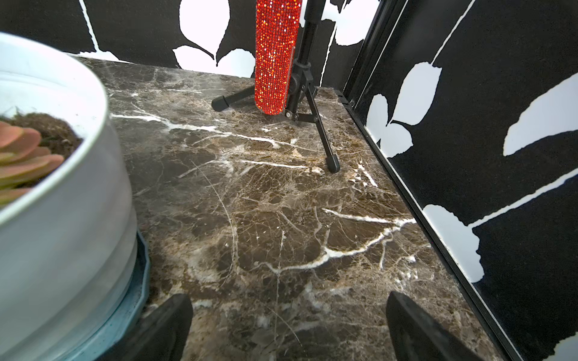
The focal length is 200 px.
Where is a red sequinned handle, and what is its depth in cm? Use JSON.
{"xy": [278, 13], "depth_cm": 16.4}
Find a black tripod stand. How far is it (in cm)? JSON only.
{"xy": [302, 88], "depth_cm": 25.8}
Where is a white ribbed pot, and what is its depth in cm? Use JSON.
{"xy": [67, 227], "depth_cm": 6.4}
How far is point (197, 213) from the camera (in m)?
0.188
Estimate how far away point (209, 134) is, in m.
0.254
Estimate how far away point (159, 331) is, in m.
0.071
